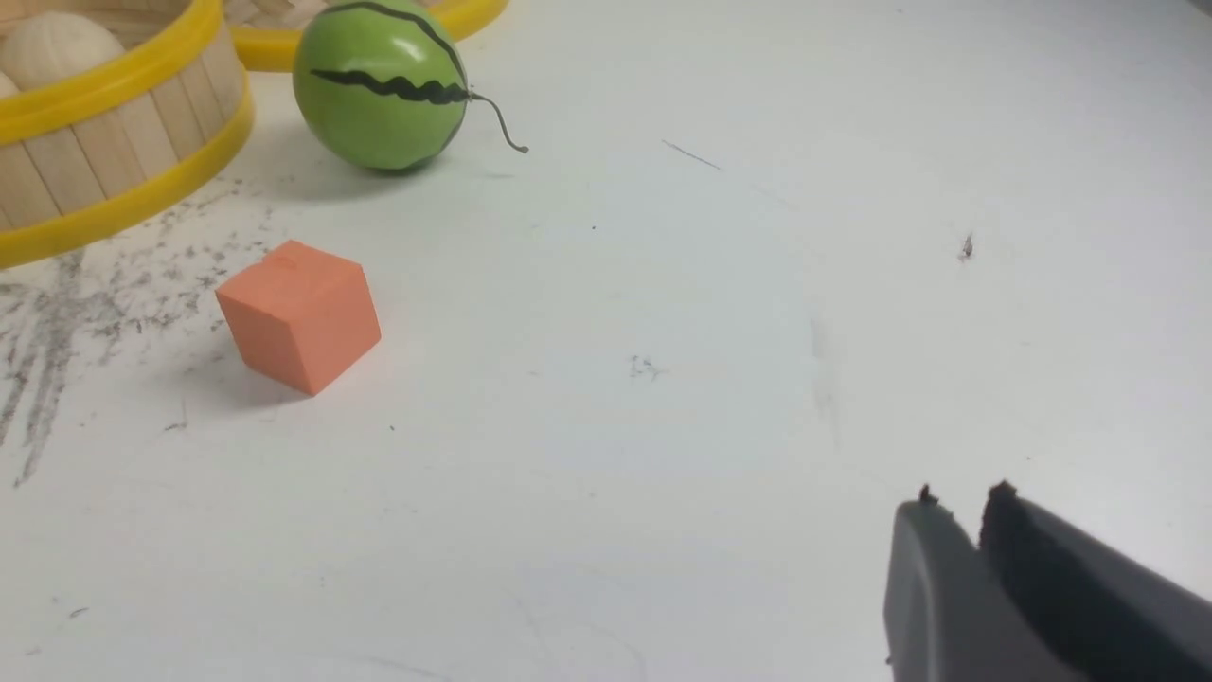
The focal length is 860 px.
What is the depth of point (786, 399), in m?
0.30
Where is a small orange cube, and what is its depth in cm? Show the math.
Pixel: (296, 306)
Endpoints: (241, 357), (364, 276)
Apparent span = √((364 − 241)² + (357 − 276)²) = 147 px
Physical span ≈ 5.4 cm
Depth = focal length × physical span ÷ apparent span = 860 × 5.4 ÷ 147 = 31.6 cm
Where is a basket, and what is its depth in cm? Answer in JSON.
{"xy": [119, 135], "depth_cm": 36.4}
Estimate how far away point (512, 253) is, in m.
0.36
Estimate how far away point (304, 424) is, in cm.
29.5
